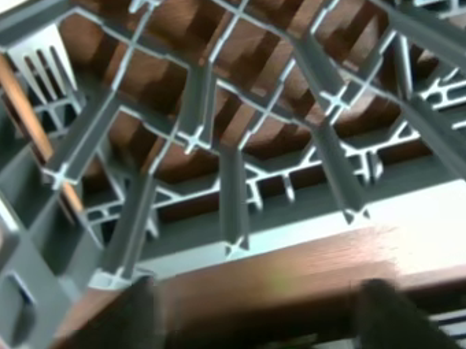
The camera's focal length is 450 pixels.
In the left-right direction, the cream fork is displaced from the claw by 107 millimetres left.
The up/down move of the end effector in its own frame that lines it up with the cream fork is 19 millimetres up.
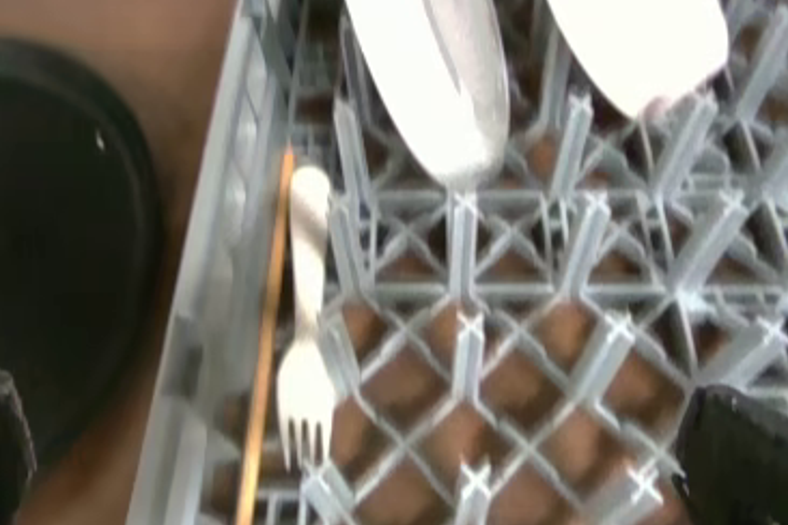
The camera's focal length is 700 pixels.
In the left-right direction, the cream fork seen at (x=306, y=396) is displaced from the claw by 23 millimetres left.
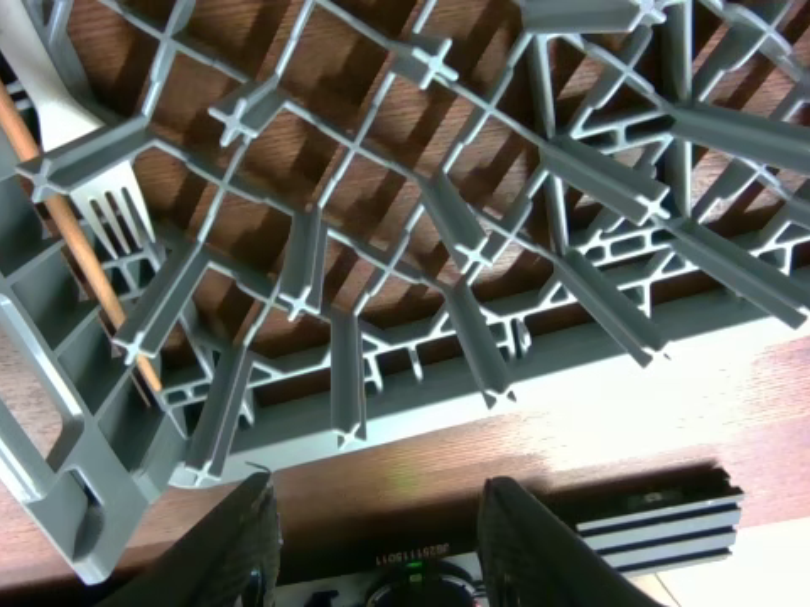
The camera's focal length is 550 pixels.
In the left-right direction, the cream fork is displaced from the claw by 106 millimetres left.
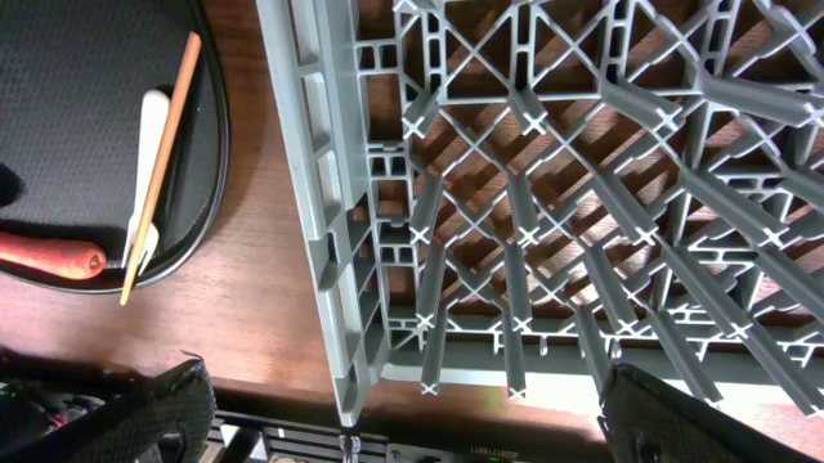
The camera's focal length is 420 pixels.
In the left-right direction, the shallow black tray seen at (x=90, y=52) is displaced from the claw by 223 millimetres left.
